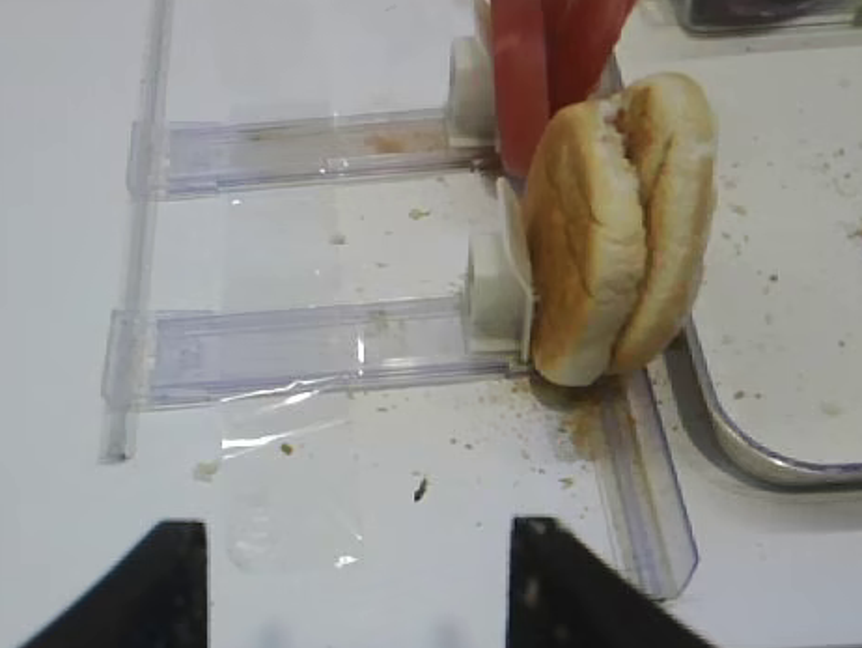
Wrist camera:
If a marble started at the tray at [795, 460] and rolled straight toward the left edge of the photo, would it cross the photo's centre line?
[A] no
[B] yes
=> B
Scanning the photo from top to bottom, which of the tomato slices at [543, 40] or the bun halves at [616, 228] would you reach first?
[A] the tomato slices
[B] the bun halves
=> A
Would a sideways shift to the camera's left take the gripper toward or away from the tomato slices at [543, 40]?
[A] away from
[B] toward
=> A
